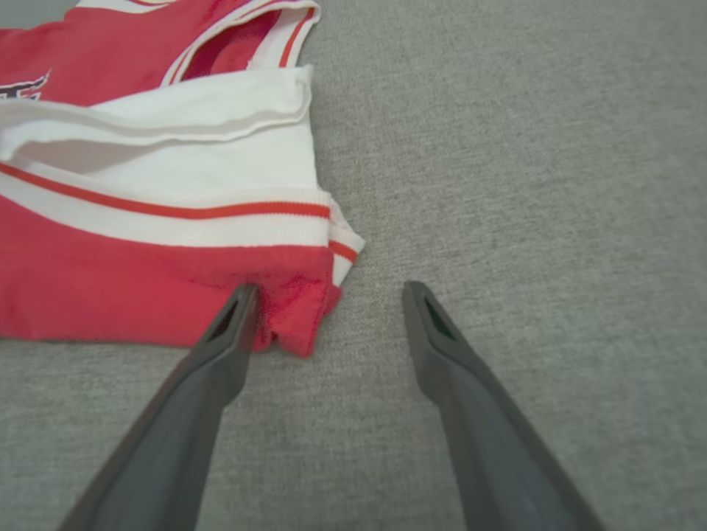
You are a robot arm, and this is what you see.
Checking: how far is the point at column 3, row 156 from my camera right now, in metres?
0.107 m
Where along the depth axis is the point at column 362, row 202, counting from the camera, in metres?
0.122 m
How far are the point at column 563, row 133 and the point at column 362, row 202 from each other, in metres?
0.072 m
